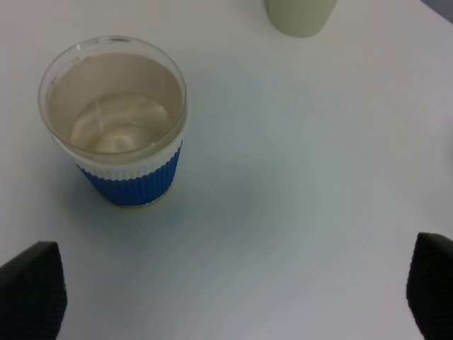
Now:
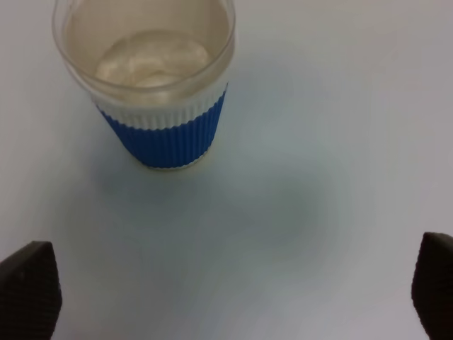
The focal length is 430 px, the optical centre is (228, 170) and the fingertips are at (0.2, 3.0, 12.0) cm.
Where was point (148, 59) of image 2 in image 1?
[116, 114]
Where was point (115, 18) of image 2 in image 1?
[90, 85]
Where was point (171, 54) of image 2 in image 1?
[135, 110]
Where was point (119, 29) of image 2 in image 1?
[90, 94]
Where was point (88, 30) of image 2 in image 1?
[67, 97]
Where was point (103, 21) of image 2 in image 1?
[79, 88]
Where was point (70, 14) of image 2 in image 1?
[52, 87]
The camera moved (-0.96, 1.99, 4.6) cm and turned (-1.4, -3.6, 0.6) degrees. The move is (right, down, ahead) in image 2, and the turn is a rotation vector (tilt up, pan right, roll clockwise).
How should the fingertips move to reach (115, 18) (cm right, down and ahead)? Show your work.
In image 1: (90, 85)
Lens distortion: small
Without the rotation = (90, 85) rotated by (1.4, 3.6, -0.6) degrees = (118, 77)
Parallax in y = 77 - 18 = 59 px
Pixels from centre = 77 - 170 = -93 px
Depth = (focal length * move down - pixels from centre * move ahead) / parallax = (430 * 1.99 - (-93) * 4.6) / 59 = (855.7 - (-427.8)) / 59 = 1283.5 / 59 = 21.8 cm
Right of the camera = (x - centre x) * depth / focal length = (115 - 228) * 21.8 / 430 = -5.7 cm
Down from the camera = (y - centre y) * depth / focal length = (18 - 170) * 21.8 / 430 = -7.7 cm
Offset = (right, down, depth) - fingertips = (-5.7, -7.7, 21.8) - (0.2, 3.0, 12.0) = (-5.9, -10.7, 9.8) cm
Between the fingers? no
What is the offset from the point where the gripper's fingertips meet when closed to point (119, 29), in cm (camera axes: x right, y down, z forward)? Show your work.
In image 1: (90, 94)
Lens distortion: small
Without the rotation = (90, 94) rotated by (1.4, 3.6, -0.6) degrees = (118, 86)
Parallax in y = 86 - 29 = 57 px
Pixels from centre = 86 - 170 = -84 px
Depth = (focal length * move down - pixels from centre * move ahead) / parallax = (430 * 1.99 - (-84) * 4.6) / 57 = (855.7 - (-386.4)) / 57 = 1242.1 / 57 = 21.8 cm
Right of the camera = (x - centre x) * depth / focal length = (119 - 228) * 21.8 / 430 = -5.5 cm
Down from the camera = (y - centre y) * depth / focal length = (29 - 170) * 21.8 / 430 = -7.1 cm
Offset = (right, down, depth) - fingertips = (-5.5, -7.1, 21.8) - (0.2, 3.0, 12.0) = (-5.7, -10.1, 9.8) cm
Between the fingers? no
